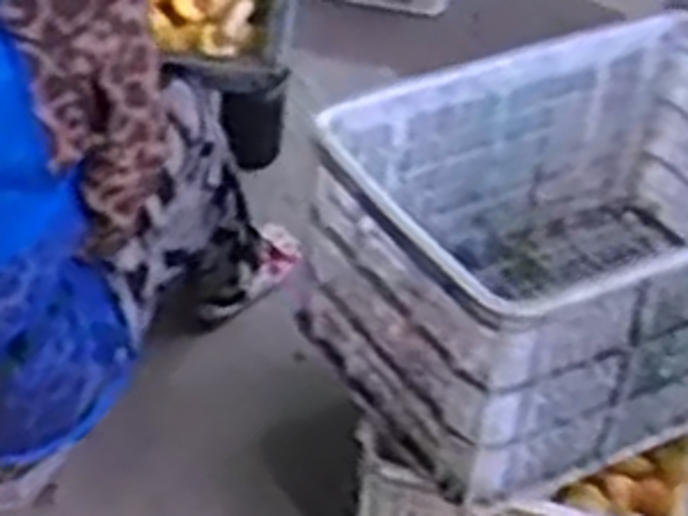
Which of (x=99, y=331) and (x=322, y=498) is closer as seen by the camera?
(x=99, y=331)

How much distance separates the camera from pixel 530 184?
1.86 metres

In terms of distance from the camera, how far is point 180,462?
78.02 inches

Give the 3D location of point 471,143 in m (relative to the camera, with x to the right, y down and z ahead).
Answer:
(0.146, -0.131, 1.759)

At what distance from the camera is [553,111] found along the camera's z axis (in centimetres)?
182.2

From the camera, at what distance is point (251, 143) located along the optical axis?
2465mm

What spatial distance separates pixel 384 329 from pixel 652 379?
27.9cm

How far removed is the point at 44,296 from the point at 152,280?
0.26 m

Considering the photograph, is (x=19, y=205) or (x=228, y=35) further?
(x=228, y=35)

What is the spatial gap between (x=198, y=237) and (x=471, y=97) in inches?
15.77

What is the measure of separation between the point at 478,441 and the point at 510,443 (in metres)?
0.03

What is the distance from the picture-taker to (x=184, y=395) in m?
2.08

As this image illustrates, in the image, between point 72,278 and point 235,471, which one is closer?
point 72,278

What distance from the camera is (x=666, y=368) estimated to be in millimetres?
1561

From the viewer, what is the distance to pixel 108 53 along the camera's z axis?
1384 millimetres

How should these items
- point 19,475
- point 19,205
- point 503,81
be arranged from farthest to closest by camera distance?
point 503,81, point 19,475, point 19,205

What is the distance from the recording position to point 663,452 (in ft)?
5.43

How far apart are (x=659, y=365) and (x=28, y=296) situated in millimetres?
633

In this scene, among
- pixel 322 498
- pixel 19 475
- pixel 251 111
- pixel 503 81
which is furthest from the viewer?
pixel 251 111

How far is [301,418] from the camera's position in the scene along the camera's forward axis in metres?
2.08

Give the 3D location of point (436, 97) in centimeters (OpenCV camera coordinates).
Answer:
(10.1, -17.5, 167.5)

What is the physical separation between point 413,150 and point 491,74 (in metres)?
0.12

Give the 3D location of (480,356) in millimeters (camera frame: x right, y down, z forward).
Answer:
(125, 90, 1397)
